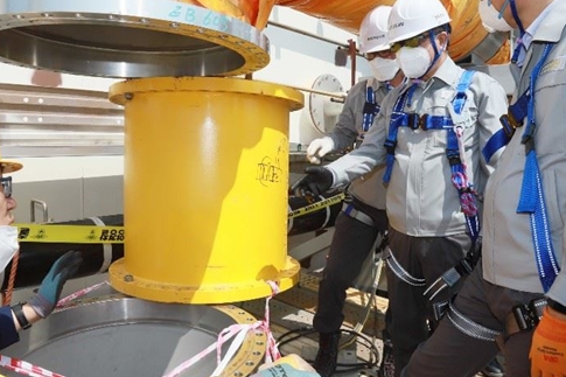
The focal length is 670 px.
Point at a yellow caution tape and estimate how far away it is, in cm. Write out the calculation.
Location: (69, 234)
Edges: (19, 232), (123, 235)
Size in pixels = sqrt((123 - 19)^2 + (235 - 232)^2) = 104 px
Actual size ≈ 38.6 cm
Depth = focal length * actual size / size in pixels = 670 * 38.6 / 104 = 248.7 cm
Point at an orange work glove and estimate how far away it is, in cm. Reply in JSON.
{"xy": [554, 349], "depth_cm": 159.2}
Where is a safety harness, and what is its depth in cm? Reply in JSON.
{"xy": [537, 195], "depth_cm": 169.1}
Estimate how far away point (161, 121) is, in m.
1.959
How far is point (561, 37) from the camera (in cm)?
170.6
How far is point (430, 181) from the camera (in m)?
2.400
